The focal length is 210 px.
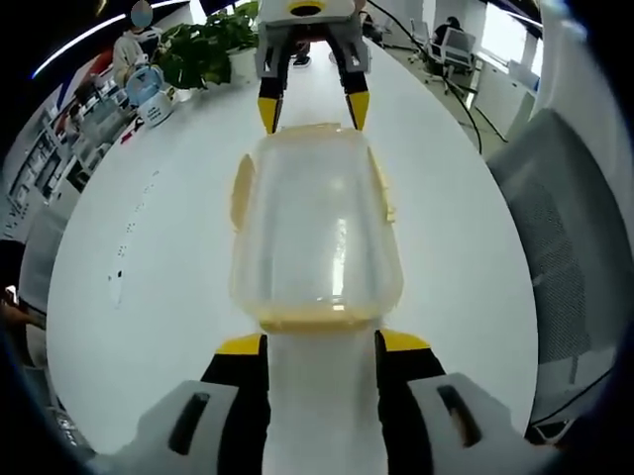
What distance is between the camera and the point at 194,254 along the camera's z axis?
215mm

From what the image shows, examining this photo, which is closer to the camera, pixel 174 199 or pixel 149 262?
pixel 149 262

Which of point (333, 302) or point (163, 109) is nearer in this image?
point (333, 302)

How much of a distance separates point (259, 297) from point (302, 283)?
0.145 feet

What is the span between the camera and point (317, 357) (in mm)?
160

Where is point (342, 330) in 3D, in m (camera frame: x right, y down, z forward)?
(0.019, 0.081, 0.171)

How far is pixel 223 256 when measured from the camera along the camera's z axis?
0.693 feet

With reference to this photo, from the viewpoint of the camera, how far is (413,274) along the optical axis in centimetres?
19.0

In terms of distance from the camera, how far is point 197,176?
0.911 ft

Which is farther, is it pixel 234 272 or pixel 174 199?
pixel 174 199

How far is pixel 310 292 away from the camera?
0.188m

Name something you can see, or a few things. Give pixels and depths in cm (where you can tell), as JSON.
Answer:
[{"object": "green potted plant", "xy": [203, 45]}, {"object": "large white table", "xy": [149, 257], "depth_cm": 21.6}, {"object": "grey mesh office chair", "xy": [555, 267]}]

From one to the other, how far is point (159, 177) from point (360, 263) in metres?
0.375

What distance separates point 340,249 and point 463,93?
11.973ft

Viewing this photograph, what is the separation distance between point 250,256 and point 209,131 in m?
0.311

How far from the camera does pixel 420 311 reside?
17.3 centimetres

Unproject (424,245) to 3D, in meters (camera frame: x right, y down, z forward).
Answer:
(0.109, 0.009, 0.203)

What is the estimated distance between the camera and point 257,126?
326mm
